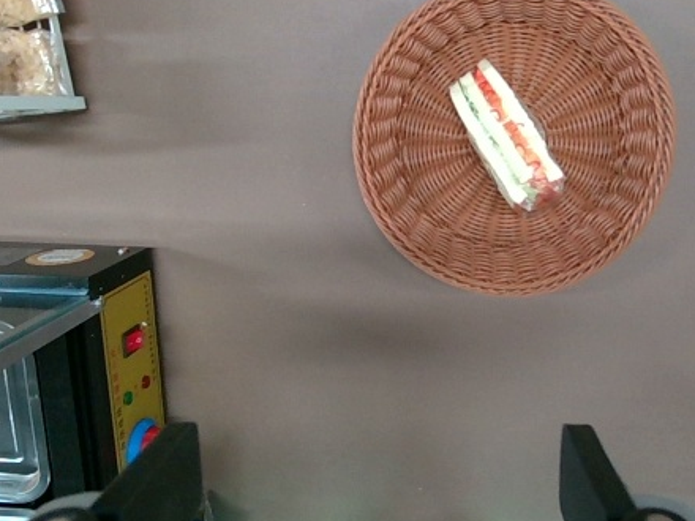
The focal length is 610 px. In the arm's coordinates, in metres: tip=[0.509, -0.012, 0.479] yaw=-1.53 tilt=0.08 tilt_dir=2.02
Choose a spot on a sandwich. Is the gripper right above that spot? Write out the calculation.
Sandwich: at (506, 134)
Where the gripper would land: (451, 197)
Offset right in the image ≈ 0.050 m
Offset up in the image ≈ 0.065 m
Image right, in the arm's axes = (cos(yaw), sin(yaw)) = (cos(-1.53), sin(-1.53)) = (0.041, -0.999)
Image up, in the arm's axes = (-sin(yaw), cos(yaw)) = (0.999, 0.041)
Move = offset right × image right + offset up × image up = 0.050 × (0.041, -0.999) + 0.065 × (0.999, 0.041) = (0.067, -0.047) m
New position = tip + move = (0.509, -0.012) + (0.067, -0.047) = (0.576, -0.059) m
Distance to move = √(0.067² + (-0.047)²) = 0.082 m
Lined up (within 0.02 m)? 0.082 ≥ 0.02, so no
